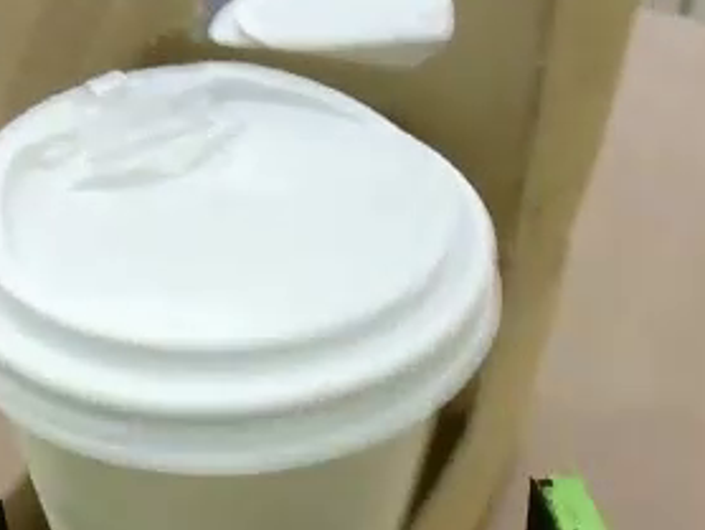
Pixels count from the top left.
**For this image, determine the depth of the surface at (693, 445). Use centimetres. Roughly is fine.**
Around 34 centimetres.

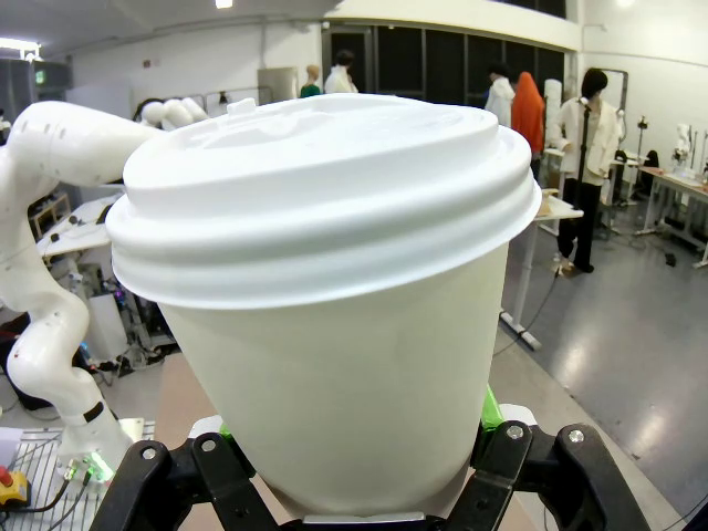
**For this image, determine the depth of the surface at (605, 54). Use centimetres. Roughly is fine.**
Around 471 centimetres.

